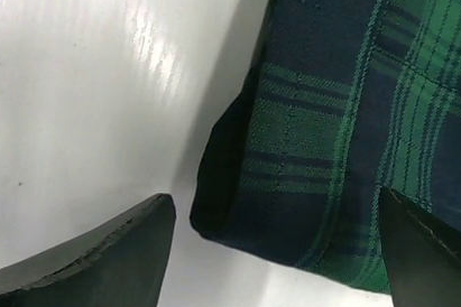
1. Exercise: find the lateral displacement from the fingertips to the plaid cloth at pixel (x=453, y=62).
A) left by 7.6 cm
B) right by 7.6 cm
B
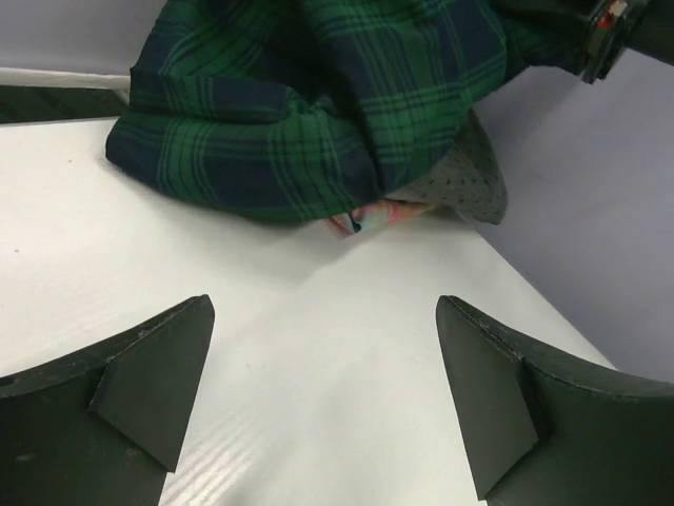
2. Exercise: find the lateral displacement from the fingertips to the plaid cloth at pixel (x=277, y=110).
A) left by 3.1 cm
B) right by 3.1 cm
A
